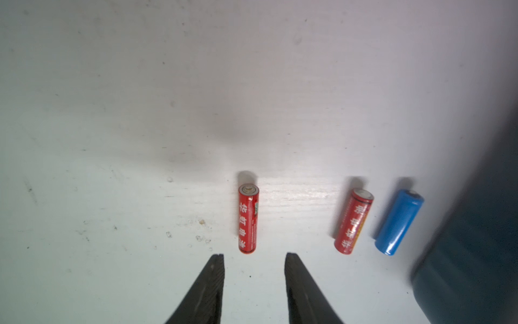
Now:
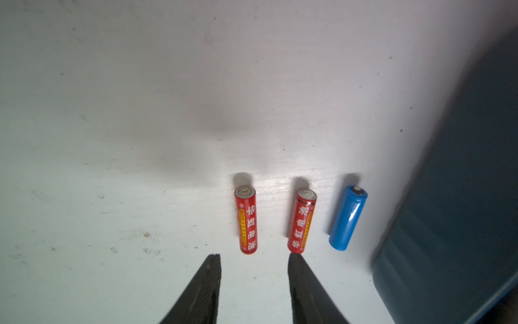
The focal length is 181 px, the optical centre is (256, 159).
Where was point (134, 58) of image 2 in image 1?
[229, 54]
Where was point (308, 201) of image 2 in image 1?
[366, 200]
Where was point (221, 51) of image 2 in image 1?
[305, 53]
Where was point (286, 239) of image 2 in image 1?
[332, 239]
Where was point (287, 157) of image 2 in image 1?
[347, 156]
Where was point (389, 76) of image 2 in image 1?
[456, 84]
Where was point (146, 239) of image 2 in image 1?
[201, 227]
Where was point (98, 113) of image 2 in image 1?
[186, 102]
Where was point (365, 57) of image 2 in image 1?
[435, 65]
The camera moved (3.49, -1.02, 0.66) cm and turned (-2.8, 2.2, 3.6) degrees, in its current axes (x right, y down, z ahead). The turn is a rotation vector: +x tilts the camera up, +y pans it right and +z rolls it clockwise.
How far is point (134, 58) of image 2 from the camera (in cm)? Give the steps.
Same point in image 1: (229, 54)
Lens distortion: small, but non-square pixels can throw off triangulation
Estimated depth ≈ 8.3 cm
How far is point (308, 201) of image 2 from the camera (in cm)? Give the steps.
Same point in image 1: (366, 200)
Lens distortion: small
Without the rotation = (366, 200) rotated by (2.8, -2.2, -3.6) degrees = (358, 183)
Disparity in x = 358 − 308 = 50 px
Pixels from centre = 358 − 256 = 102 px
Depth = (focal length × move right − pixels from centre × move ahead) / disparity = (181 × 3.49 − 102 × 0.66) / 50 = (631.69 − 67.32) / 50 = 564.37 / 50 = 11.3 cm
